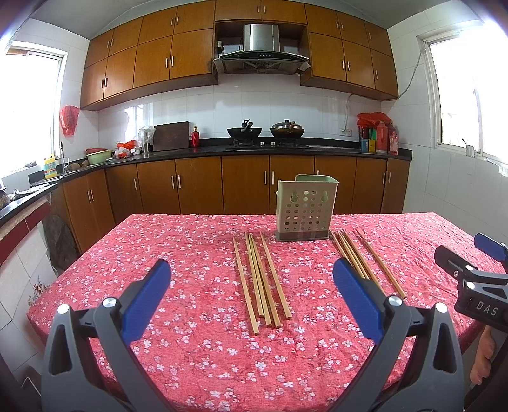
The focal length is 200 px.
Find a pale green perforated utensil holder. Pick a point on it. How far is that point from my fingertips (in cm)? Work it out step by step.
Where the fingertips would meet: at (253, 257), depth ≈ 13.1 cm
Pale green perforated utensil holder: at (304, 211), depth ≈ 40.0 cm
Ahead = object depth - fingertip depth = 40.0 - 13.1 = 26.9 cm
Right of the fingertips ≈ 10.8 cm
Down from the fingertips ≈ -2.5 cm
Straight-line distance = √(ahead² + right² + down²) = √(26.9² + 10.8² + (-2.5)²) = 29.1 cm
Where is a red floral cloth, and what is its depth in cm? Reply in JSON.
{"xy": [197, 348], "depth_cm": 17.6}
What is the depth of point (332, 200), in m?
0.39
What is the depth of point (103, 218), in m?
1.34
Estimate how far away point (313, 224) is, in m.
0.41
